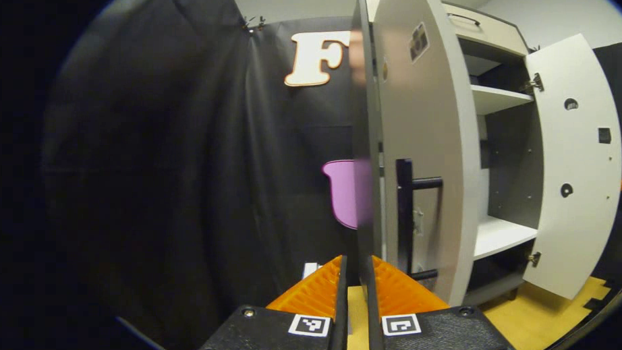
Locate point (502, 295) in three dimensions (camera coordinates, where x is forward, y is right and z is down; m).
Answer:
(0.331, 0.499, 0.413)

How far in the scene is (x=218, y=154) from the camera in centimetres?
60.4

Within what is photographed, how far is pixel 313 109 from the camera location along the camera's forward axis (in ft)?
2.443

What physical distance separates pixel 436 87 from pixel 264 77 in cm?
78.3

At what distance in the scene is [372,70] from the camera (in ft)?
1.084

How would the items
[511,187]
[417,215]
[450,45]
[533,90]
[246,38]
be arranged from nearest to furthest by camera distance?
[450,45] → [417,215] → [533,90] → [511,187] → [246,38]

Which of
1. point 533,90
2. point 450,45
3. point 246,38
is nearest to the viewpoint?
point 450,45

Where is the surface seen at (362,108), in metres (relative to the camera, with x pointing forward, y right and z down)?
(0.393, 0.097, -0.148)

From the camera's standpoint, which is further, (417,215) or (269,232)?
(269,232)

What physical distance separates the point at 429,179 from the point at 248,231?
27.01 inches

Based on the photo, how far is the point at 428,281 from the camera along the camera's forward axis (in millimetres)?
166

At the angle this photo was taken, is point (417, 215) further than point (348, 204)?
No

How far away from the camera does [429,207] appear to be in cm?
17.1

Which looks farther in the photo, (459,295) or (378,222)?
(378,222)

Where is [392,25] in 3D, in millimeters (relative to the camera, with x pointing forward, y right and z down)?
(214, 99, -235)

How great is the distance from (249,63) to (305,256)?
0.899m

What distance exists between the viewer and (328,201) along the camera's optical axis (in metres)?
0.752

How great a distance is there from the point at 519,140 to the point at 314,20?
0.991m

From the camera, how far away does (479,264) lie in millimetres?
517

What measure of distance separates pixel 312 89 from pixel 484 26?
0.638 m

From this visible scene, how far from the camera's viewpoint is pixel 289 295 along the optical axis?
9.6 cm

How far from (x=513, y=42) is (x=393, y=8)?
48.9 centimetres

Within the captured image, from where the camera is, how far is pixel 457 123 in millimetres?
114
